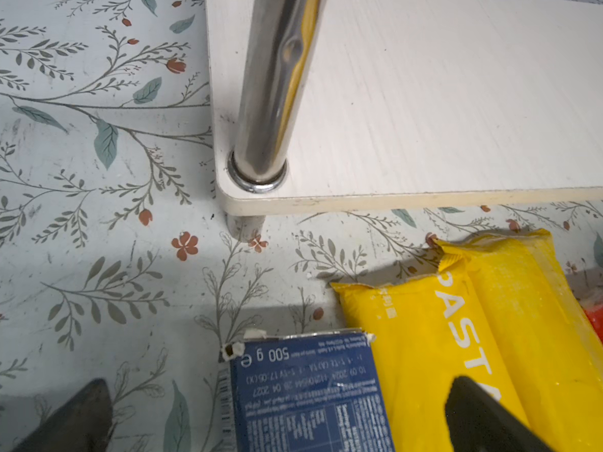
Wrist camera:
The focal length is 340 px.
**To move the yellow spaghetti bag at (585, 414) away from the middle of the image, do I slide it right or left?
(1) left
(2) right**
(2) right

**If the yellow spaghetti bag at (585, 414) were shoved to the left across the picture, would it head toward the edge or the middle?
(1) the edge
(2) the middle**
(2) the middle

